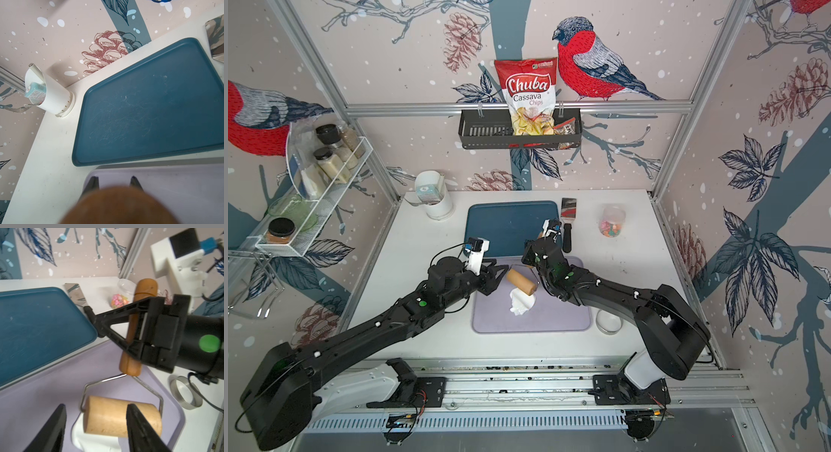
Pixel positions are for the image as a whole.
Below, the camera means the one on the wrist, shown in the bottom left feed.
The forward distance from the fingertips along the gripper's axis to the wooden roller drum at pixel x=113, y=417 is three centimetres.
Pointing the fingers straight at the wooden roller drum at pixel x=113, y=417 calls for a shift of two centimetres right and five centimetres down.
